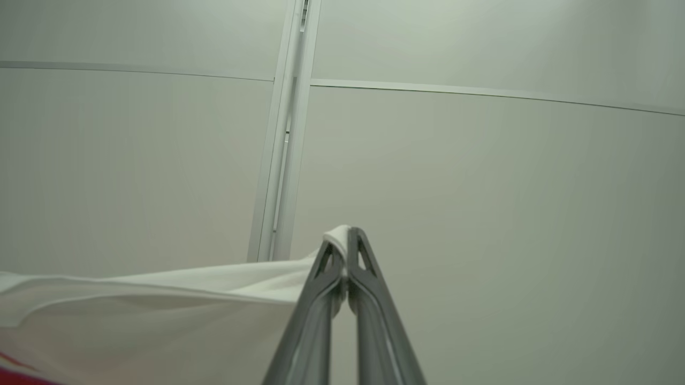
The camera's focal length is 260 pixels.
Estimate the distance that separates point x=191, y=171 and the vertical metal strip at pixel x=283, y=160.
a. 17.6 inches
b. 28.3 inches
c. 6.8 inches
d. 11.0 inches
c.

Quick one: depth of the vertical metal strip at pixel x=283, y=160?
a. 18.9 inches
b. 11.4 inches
a.

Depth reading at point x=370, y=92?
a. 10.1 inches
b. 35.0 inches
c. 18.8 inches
c.

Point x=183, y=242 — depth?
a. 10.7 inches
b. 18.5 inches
b.

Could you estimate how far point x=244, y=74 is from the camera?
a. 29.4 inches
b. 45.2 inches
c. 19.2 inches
c.

